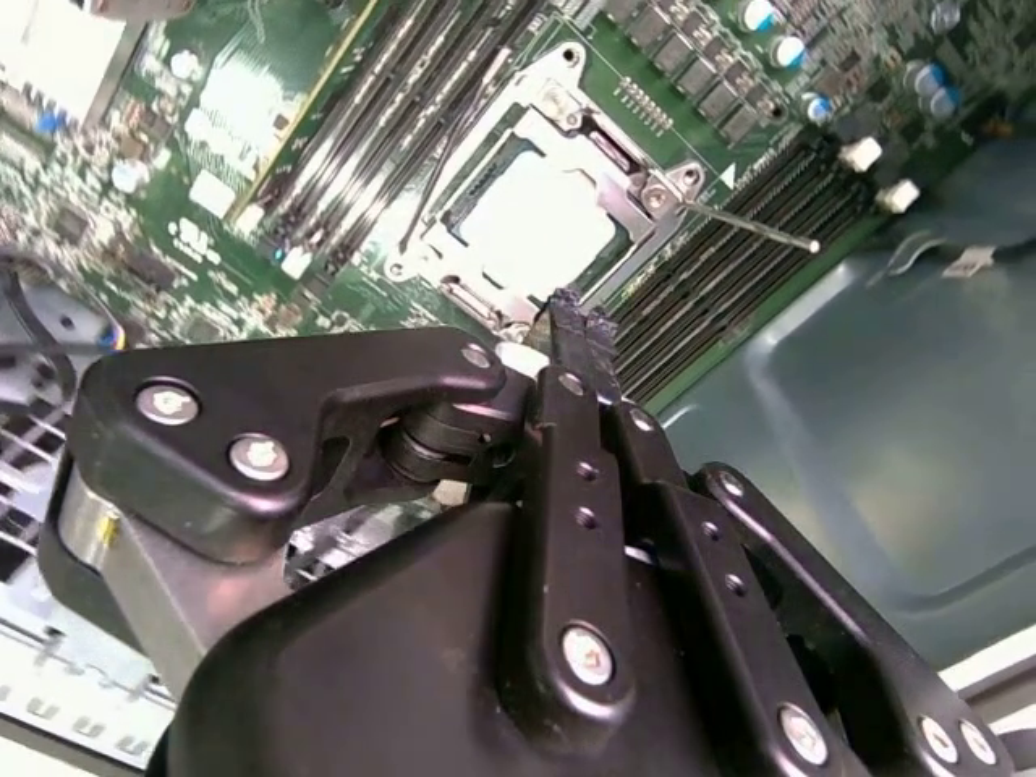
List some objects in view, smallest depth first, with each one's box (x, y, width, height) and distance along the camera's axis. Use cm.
- green motherboard: [0, 0, 1036, 400], 22.2 cm
- black memory slot: [617, 136, 256, 265], 23.5 cm

